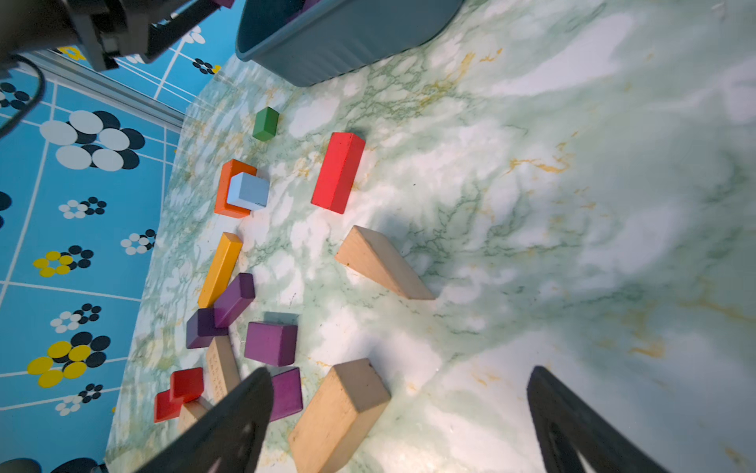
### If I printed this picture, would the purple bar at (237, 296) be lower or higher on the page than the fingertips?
Higher.

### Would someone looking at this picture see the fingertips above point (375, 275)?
Nope.

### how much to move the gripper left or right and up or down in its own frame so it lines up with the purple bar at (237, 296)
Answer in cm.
15.9 cm left; 8.6 cm down.

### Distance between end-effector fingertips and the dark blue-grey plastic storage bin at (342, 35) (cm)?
21.6 cm.

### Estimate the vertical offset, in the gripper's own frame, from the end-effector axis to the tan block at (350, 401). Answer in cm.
4.8 cm down.

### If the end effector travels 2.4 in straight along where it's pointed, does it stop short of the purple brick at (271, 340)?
Yep.

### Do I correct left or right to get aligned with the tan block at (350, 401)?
Left.

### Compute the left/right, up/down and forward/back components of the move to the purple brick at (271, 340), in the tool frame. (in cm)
10.0 cm left; 8.3 cm down; 9.2 cm forward.

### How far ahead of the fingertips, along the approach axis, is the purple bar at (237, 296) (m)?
0.147 m.

